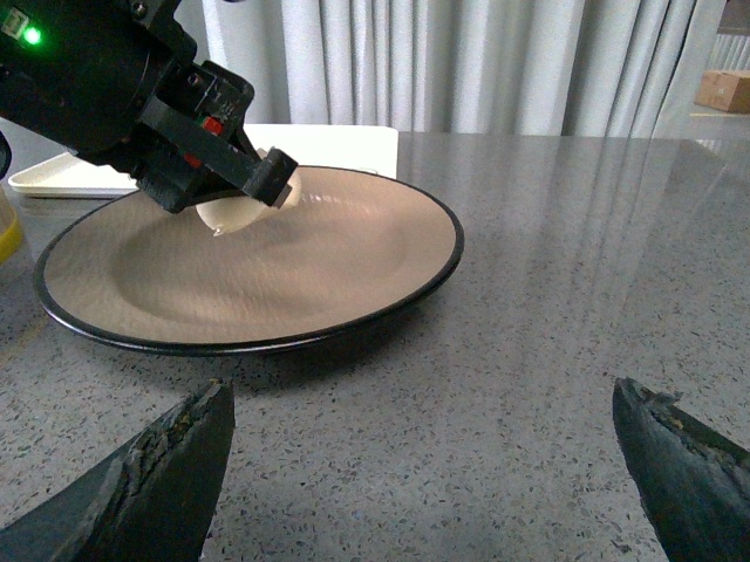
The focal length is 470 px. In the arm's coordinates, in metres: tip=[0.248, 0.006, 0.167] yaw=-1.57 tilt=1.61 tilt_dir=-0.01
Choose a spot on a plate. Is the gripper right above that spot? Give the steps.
Plate: pixel (136, 275)
Where the gripper would land: below the picture
Offset right in the picture ≈ -0.142 m
Offset up in the picture ≈ 0.154 m
Picture right, in the arm's axes = (cos(yaw), sin(yaw)) = (cos(-1.57), sin(-1.57)) = (0.001, -1.000)
Picture up, in the arm's axes = (-sin(yaw), cos(yaw)) = (1.000, 0.001)
Move = offset right × picture right + offset up × picture up = -0.142 × (0.001, -1.000) + 0.154 × (1.000, 0.001) = (0.154, 0.142) m
New position = tip + move = (0.248, 0.006) + (0.154, 0.142) = (0.402, 0.148) m
Length of the move = √(0.154² + 0.142²) = 0.209 m
Lined up (within 0.02 m)? 0.209 ≥ 0.02, so no
